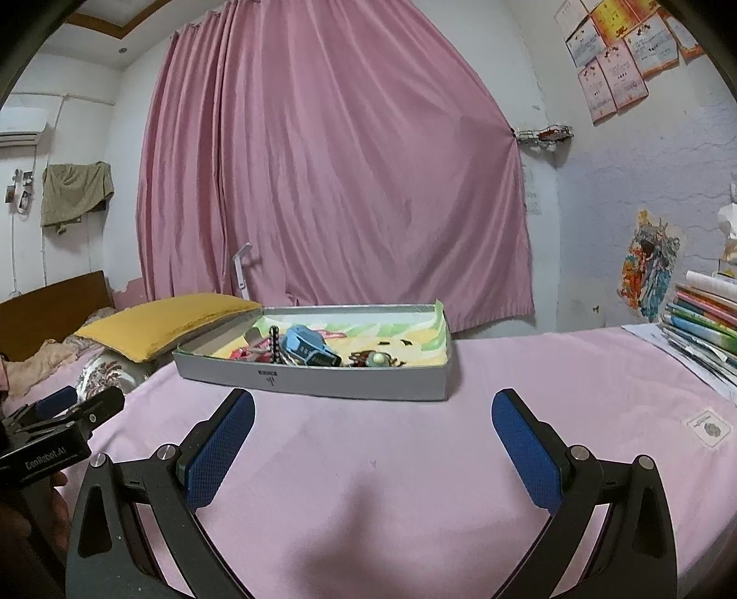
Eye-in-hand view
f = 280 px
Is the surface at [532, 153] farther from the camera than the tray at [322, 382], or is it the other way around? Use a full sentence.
Looking at the surface at [532, 153] and the tray at [322, 382], the one further back is the surface at [532, 153].
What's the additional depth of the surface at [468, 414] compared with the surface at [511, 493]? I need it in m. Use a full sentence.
The depth of the surface at [468, 414] exceeds that of the surface at [511, 493] by 0.090 meters.
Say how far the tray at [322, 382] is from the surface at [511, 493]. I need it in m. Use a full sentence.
The actual distance between the tray at [322, 382] and the surface at [511, 493] is close to 0.192 meters.
